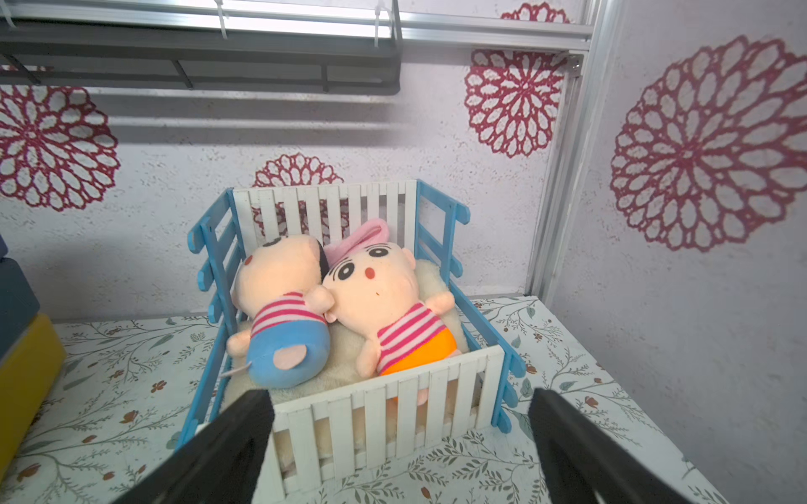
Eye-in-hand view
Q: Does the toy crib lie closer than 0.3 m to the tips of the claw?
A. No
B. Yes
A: B. Yes
